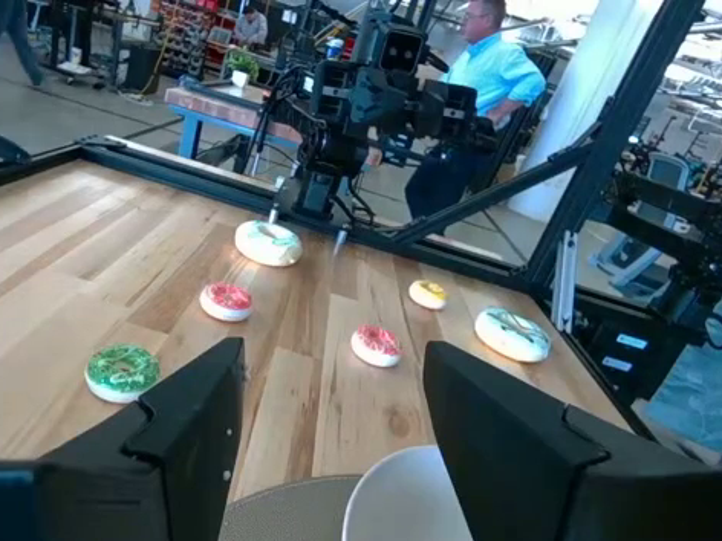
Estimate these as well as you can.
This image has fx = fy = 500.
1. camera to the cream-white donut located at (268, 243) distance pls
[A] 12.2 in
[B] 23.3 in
B
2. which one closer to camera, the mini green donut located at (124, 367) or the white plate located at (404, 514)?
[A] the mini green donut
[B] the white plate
B
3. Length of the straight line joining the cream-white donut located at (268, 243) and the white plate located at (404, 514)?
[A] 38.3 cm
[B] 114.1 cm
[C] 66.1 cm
A
